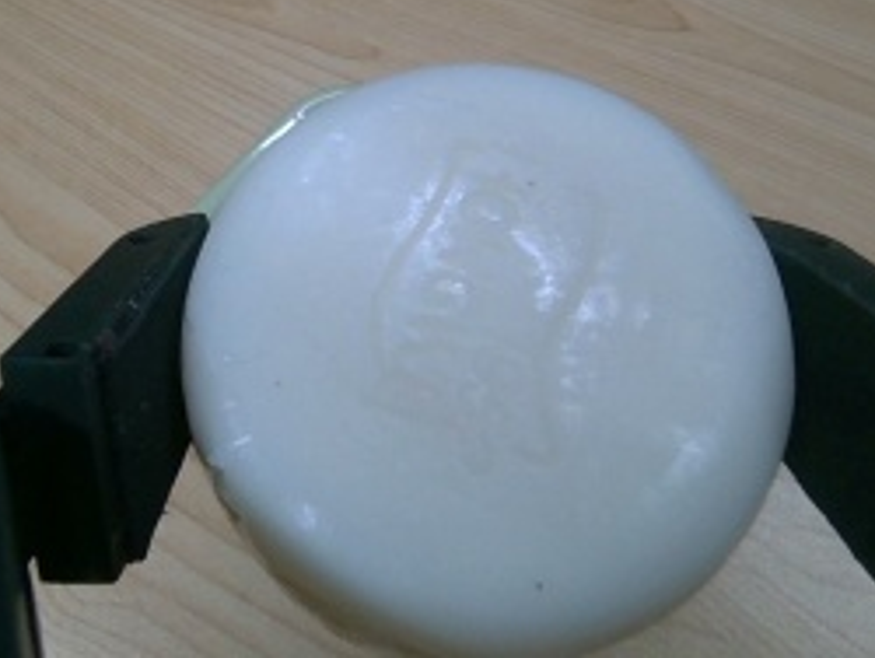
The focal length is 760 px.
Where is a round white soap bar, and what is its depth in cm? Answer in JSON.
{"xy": [491, 351], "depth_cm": 7.3}
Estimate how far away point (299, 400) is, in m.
0.073
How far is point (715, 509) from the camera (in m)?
0.069
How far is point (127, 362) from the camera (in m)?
0.071
